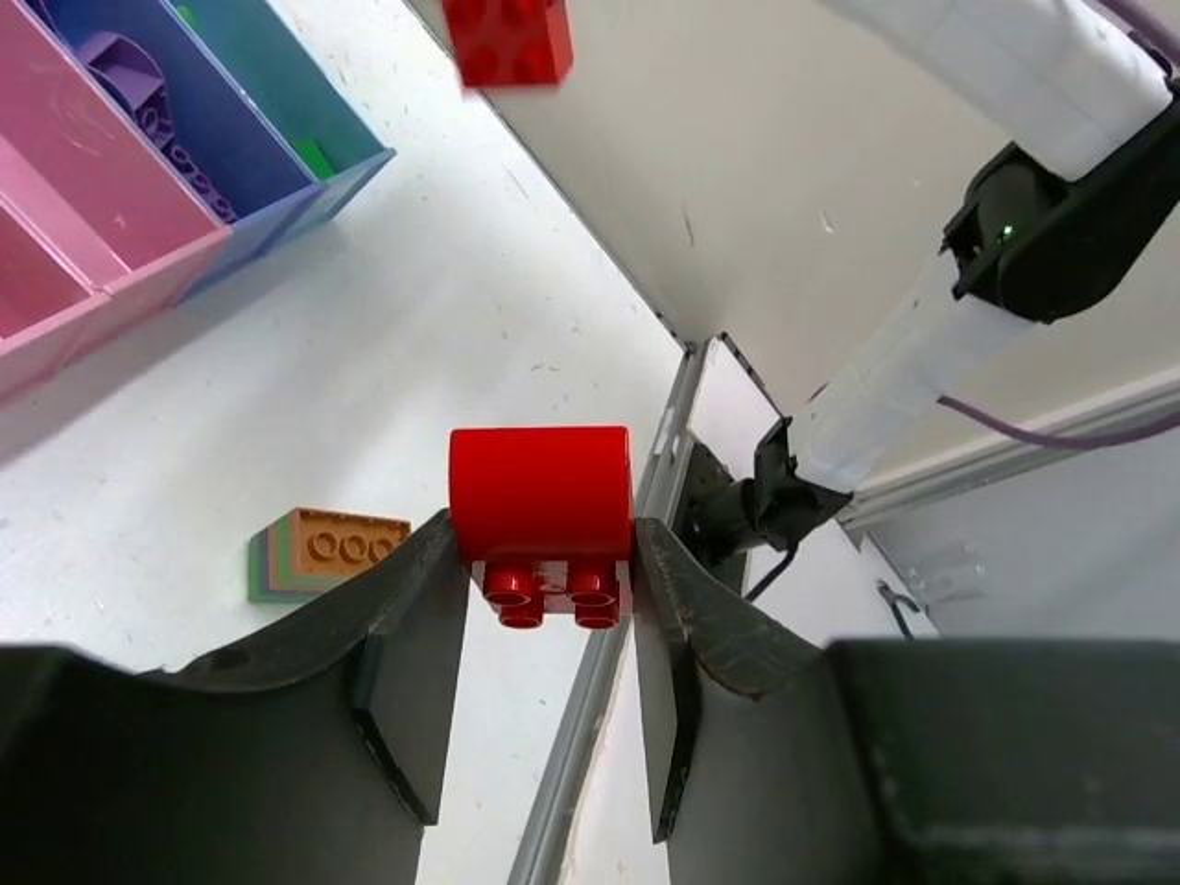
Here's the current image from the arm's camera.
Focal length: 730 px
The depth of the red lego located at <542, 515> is 5.0in.
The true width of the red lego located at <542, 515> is 1.2in.
